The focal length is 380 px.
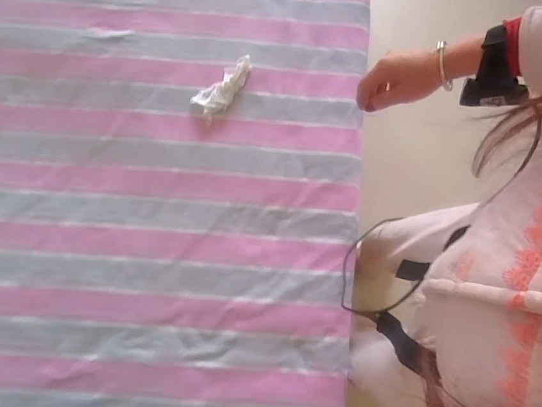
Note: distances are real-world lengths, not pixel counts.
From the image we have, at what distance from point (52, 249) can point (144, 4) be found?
60.2cm

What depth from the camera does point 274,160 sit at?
32.78 inches

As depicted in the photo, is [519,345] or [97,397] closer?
[519,345]

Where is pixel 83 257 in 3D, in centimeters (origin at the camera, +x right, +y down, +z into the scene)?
(-38.1, 11.0, 77.9)

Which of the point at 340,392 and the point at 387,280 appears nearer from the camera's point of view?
the point at 340,392

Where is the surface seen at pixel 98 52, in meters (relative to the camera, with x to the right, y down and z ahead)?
(-0.394, -0.343, 0.875)

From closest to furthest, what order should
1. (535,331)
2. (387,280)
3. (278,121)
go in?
(535,331) < (278,121) < (387,280)

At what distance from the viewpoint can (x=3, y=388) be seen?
2.344 feet

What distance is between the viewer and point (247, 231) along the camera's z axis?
80.4 cm

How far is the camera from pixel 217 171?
0.817m

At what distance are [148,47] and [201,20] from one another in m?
0.142

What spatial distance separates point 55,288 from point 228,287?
13.37 inches

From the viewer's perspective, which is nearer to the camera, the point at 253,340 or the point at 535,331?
the point at 535,331

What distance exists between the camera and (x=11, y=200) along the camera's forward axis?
80.2cm

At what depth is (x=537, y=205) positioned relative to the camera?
0.206 metres

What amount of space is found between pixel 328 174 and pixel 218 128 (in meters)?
0.261

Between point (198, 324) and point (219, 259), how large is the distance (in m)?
0.133

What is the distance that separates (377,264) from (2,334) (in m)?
0.974

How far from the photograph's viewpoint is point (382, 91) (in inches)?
20.47

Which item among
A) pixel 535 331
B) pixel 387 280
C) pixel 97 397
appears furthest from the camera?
pixel 387 280

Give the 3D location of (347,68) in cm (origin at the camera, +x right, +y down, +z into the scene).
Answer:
(18.0, -31.6, 89.6)

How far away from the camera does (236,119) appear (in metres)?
0.848

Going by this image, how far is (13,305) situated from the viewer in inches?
29.53
